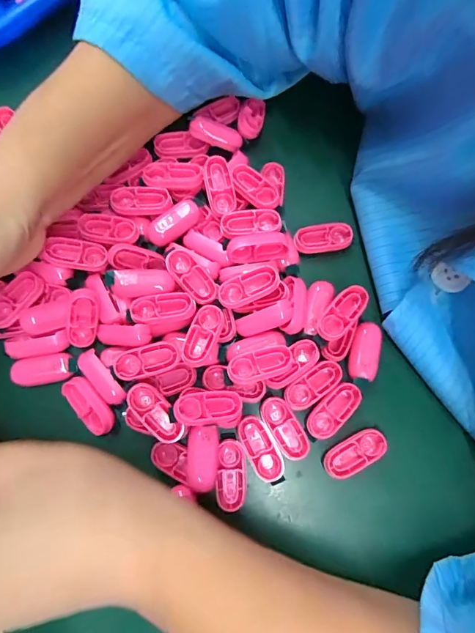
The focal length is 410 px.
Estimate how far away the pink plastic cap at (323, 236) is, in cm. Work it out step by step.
Edges: (294, 242), (353, 235)
Real size: about 3.6 cm
Apparent size = sqrt((353 - 294)^2 + (242 - 235)^2) = 59 px
Depth = focal length * real size / apparent size = 410 * 3.6 / 59 = 25.0 cm
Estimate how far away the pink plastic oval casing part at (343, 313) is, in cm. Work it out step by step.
Edges: (364, 288), (322, 338)
Real size: about 3.6 cm
Apparent size = sqrt((364 - 322)^2 + (338 - 288)^2) = 65 px
Depth = focal length * real size / apparent size = 410 * 3.6 / 65 = 22.7 cm
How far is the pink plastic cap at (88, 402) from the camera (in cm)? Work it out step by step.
Edges: (68, 380), (109, 432)
Real size: about 3.5 cm
Apparent size = sqrt((109 - 68)^2 + (432 - 380)^2) = 66 px
Depth = focal length * real size / apparent size = 410 * 3.5 / 66 = 21.7 cm
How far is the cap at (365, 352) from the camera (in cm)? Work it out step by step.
Edges: (370, 322), (361, 379)
Real size: about 3.2 cm
Apparent size = sqrt((370 - 361)^2 + (379 - 322)^2) = 58 px
Depth = focal length * real size / apparent size = 410 * 3.2 / 58 = 22.6 cm
